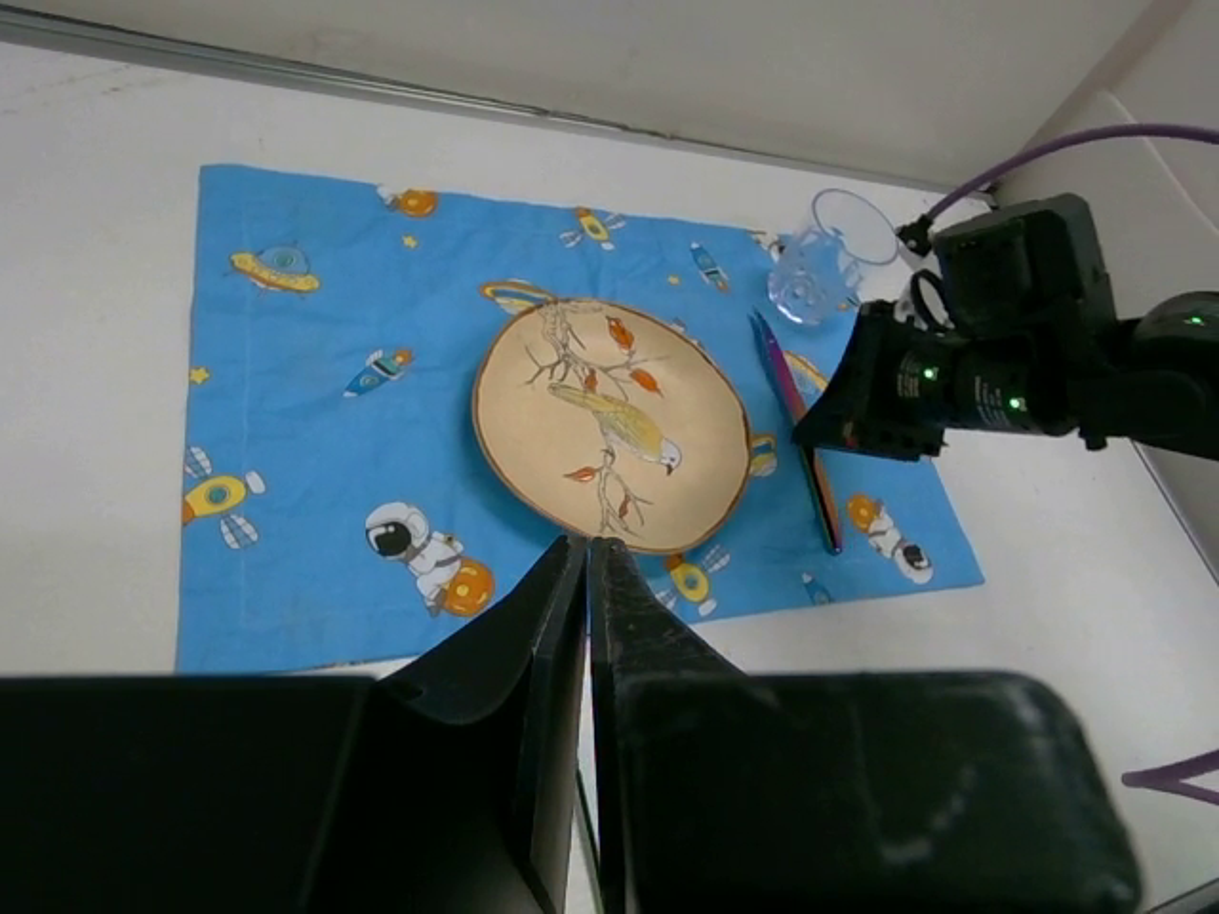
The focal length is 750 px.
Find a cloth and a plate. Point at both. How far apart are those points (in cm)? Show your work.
Cloth: pixel (353, 528), depth ≈ 42.4 cm
Plate: pixel (612, 423), depth ≈ 51.6 cm
Difference in the image plane ≈ 16.1 cm
Depth difference = 51.6 - 42.4 = 9.2 cm
Straight-line distance = √(difference in the image plane² + depth difference²) = √(16.1² + 9.2²) = 18.5 cm
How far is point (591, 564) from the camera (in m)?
0.124
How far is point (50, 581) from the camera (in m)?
0.358
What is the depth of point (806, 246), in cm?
69.0
